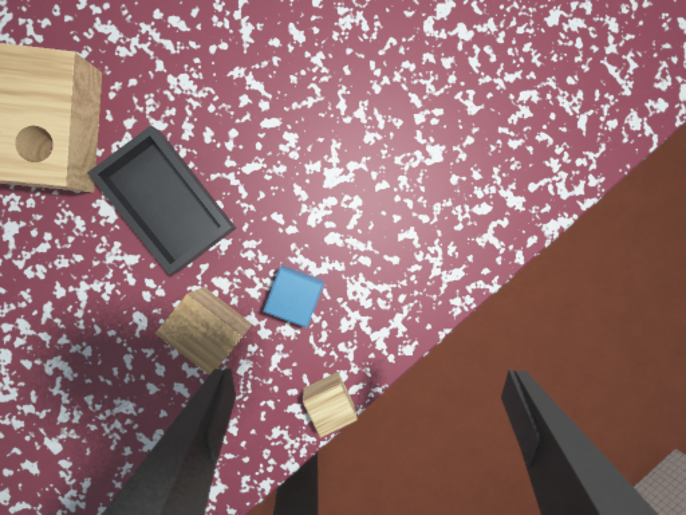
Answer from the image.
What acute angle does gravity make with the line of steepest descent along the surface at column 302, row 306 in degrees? 90
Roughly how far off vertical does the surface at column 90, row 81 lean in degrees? 0
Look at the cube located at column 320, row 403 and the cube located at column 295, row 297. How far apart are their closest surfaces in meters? 0.04
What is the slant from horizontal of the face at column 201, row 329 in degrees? 0
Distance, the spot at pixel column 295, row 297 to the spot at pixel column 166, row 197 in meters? 0.11
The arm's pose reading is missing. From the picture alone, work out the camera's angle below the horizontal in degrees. 85
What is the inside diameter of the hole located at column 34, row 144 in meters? 0.02
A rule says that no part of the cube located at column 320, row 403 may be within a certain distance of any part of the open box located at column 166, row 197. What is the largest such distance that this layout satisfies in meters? 0.11
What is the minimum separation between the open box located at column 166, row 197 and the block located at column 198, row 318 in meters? 0.02
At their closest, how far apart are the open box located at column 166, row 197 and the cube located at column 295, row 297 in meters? 0.04
